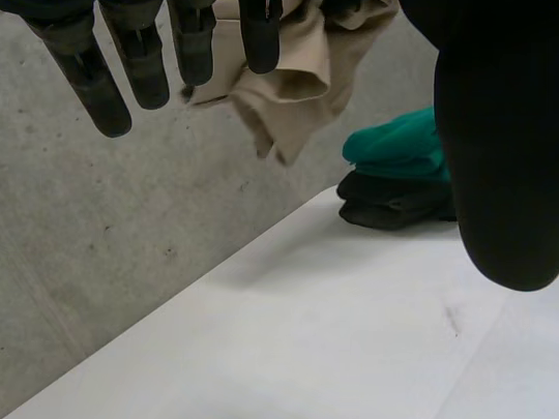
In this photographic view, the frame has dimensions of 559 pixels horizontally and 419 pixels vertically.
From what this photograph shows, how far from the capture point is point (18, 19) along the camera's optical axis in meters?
0.609

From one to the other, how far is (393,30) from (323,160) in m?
0.510

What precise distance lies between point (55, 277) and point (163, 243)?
7.22 inches

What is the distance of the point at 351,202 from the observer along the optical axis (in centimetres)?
68.0

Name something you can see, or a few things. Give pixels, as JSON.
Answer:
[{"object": "tan cloth", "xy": [299, 75]}]

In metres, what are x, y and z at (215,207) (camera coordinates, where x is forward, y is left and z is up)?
(0.808, 0.126, 0.004)

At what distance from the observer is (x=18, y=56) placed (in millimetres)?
605

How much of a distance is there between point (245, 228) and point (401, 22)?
83.6 cm

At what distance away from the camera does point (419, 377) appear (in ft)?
1.072

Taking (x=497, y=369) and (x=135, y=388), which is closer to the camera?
(x=497, y=369)

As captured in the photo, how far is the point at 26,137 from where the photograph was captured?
0.606 metres

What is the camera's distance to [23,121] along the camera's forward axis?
605 mm

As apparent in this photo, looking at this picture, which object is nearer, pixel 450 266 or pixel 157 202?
pixel 450 266

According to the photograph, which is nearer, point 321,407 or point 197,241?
point 321,407

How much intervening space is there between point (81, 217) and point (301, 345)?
1.402 ft

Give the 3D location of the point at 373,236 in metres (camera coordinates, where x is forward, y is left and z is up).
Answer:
(0.614, -0.141, -0.041)

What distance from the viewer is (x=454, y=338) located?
13.82 inches

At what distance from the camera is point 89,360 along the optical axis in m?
0.626
